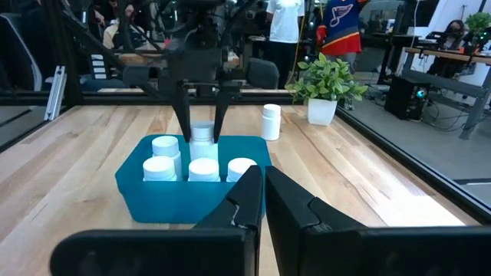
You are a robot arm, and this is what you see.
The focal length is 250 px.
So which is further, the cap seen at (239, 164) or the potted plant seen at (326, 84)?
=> The potted plant
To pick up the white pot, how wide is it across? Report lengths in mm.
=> ~64 millimetres
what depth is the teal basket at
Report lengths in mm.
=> ~284 millimetres
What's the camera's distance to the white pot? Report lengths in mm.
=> ~602 millimetres
